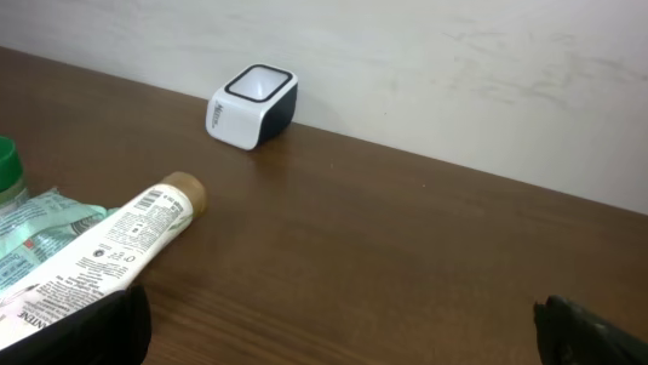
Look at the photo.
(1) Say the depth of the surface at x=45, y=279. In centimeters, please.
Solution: Its depth is about 27 centimeters.
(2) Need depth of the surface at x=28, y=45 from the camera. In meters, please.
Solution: Around 0.76 meters.
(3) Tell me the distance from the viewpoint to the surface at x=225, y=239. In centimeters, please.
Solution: 38 centimeters.
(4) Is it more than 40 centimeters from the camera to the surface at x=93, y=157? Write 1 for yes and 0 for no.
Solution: 1
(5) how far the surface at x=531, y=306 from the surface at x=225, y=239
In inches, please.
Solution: The distance is about 12 inches.
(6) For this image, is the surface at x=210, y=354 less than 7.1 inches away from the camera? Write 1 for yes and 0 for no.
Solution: 0
